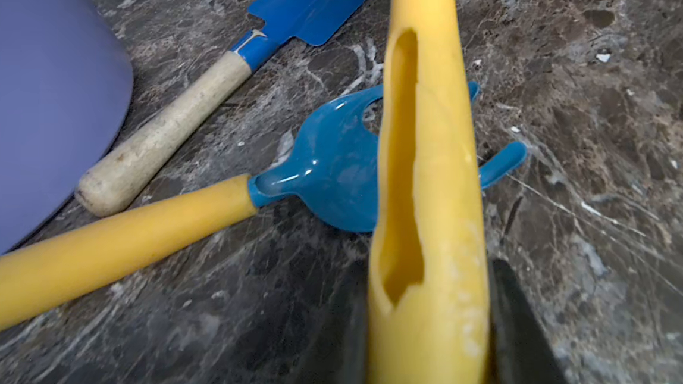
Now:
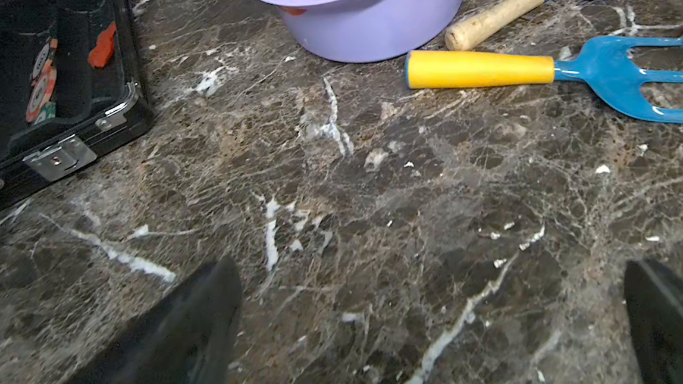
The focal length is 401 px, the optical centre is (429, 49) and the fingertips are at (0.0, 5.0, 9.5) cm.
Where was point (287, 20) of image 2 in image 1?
out of view
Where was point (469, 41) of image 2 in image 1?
[115, 191]
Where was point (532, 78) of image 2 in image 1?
[222, 222]
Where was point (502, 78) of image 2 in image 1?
[169, 245]
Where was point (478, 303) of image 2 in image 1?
out of view
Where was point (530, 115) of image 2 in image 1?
[228, 287]
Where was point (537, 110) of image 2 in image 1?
[240, 270]
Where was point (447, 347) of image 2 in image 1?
out of view
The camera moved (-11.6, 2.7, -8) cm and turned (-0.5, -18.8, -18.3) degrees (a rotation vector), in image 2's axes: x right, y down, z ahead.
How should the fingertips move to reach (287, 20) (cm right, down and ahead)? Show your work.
Same point in image 1: out of view, so can't triangulate
Estimated depth ≈ 30.5 cm
Right of the camera = (x - centre x) × depth / focal length = (287 - 429) × 30.5 / 401 = -10.8 cm
Down from the camera = (y - centre y) × depth / focal length = (20 - 49) × 30.5 / 401 = -2.2 cm
Offset = (right, down, depth) - fingertips = (-10.8, -2.2, 30.5) - (0.0, 5.0, 9.5) = (-10.8, -7.2, 21.0) cm
Would the fingertips close on that exact spot? no
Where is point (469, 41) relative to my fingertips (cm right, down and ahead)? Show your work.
Same point in image 1: (115, 191)
Lens distortion: small
Corrected for the turn = (115, 191) rotated by (0.5, 18.8, 18.3) degrees = (266, 94)
Shift in x = 266 - 469 = -203 px
Pixels from centre = 266 - 429 = -163 px
Depth = (focal length × move right - pixels from centre × move ahead) / shift = (401 × (-11.6) - (-163) × (-8)) / (-203) = (-4651.6 - 1304) / (-203) = -5955.6 / (-203) = 29.3 cm
Right of the camera = (x - centre x) × depth / focal length = (469 - 429) × 29.3 / 401 = 2.9 cm
Down from the camera = (y - centre y) × depth / focal length = (41 - 49) × 29.3 / 401 = -0.6 cm
Offset = (right, down, depth) - fingertips = (2.9, -0.6, 29.3) - (0.0, 5.0, 9.5) = (2.9, -5.6, 19.8) cm
Would the fingertips close on that exact spot? no
